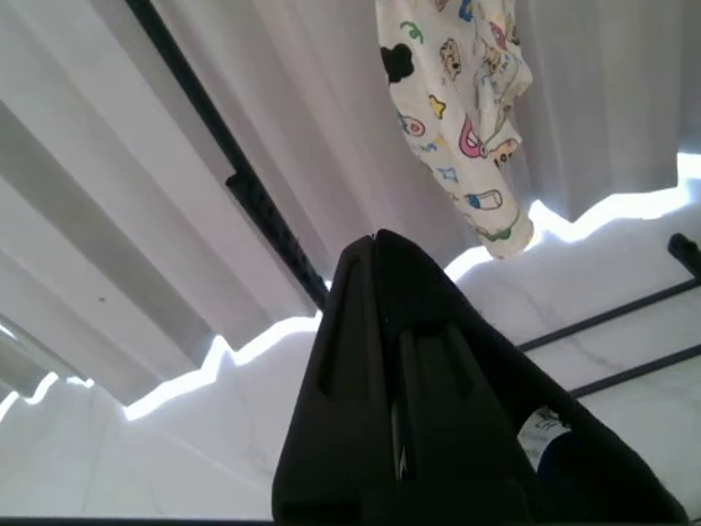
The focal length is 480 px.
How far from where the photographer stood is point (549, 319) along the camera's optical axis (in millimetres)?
1097

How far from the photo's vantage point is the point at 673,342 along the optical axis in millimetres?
979

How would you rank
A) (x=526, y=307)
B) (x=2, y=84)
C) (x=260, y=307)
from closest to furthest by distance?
(x=2, y=84), (x=526, y=307), (x=260, y=307)

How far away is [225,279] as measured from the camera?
4.463 ft

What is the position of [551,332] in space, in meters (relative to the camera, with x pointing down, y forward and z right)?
(0.156, 1.076, 0.450)

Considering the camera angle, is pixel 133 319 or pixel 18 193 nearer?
pixel 18 193

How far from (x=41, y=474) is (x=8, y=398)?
0.386 m

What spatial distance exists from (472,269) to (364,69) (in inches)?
22.29

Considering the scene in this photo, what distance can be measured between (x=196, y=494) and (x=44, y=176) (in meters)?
0.812

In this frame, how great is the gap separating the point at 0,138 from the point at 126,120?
0.262 meters

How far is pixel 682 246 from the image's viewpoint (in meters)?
1.035

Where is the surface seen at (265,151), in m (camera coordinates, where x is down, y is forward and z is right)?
(-0.268, 1.135, -0.206)

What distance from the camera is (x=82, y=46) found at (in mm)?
894

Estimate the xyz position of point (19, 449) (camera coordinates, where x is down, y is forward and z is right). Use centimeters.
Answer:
(56.2, 137.9, -99.8)

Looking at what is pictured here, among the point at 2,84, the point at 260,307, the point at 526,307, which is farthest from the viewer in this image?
the point at 260,307

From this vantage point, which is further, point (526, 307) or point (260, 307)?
point (260, 307)

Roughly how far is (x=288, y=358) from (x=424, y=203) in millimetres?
555

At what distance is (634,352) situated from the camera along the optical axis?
0.989 m

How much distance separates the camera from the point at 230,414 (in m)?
1.200

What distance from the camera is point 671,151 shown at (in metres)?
1.234

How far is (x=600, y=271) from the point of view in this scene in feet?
3.707

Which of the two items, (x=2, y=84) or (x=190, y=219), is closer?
(x=2, y=84)

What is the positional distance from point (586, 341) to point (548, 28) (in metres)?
0.688
